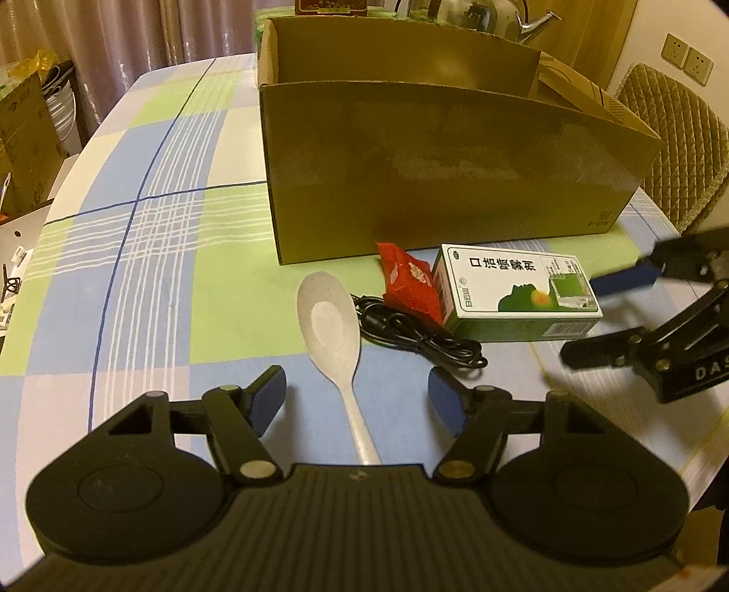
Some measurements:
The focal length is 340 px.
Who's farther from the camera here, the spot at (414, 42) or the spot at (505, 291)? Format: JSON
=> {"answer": "spot at (414, 42)"}
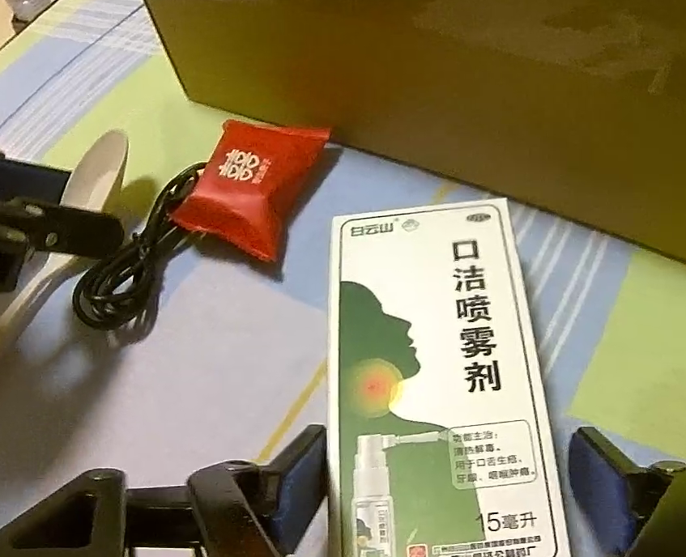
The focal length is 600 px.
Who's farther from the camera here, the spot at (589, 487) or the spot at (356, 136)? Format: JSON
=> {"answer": "spot at (356, 136)"}
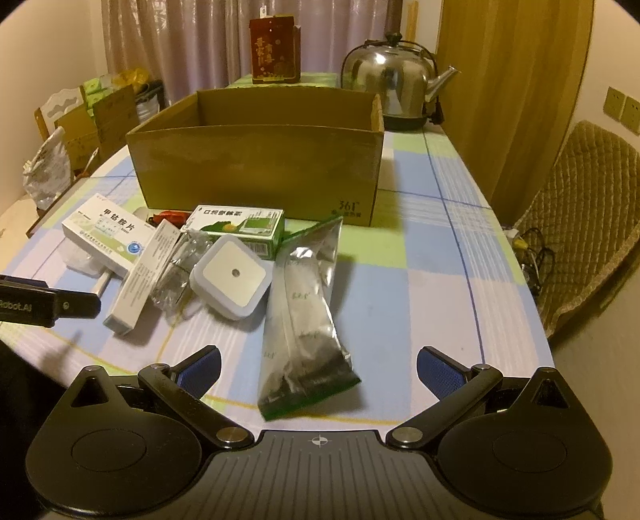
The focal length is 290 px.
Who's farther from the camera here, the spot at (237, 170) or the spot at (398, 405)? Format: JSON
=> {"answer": "spot at (237, 170)"}
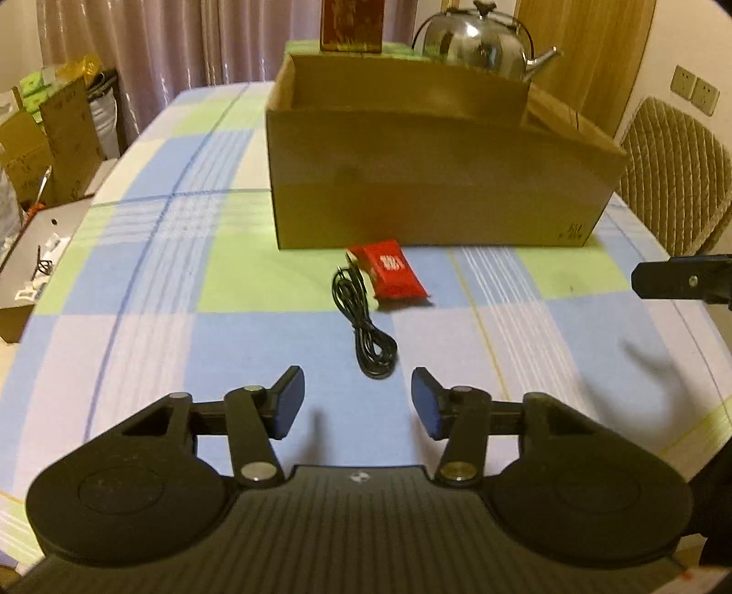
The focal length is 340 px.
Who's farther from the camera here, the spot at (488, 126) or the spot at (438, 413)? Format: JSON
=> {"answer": "spot at (488, 126)"}
